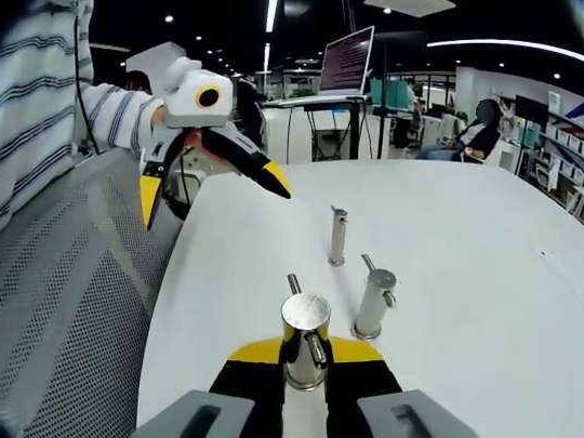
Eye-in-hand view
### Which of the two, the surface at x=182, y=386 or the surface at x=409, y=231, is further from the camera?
the surface at x=409, y=231

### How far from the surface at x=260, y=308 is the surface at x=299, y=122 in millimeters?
approx. 1936 millimetres

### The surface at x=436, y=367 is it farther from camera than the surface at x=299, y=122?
no

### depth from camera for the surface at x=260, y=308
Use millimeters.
approx. 198 millimetres

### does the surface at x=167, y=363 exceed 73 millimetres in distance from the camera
yes

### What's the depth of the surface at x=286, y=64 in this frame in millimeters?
approx. 4695 millimetres

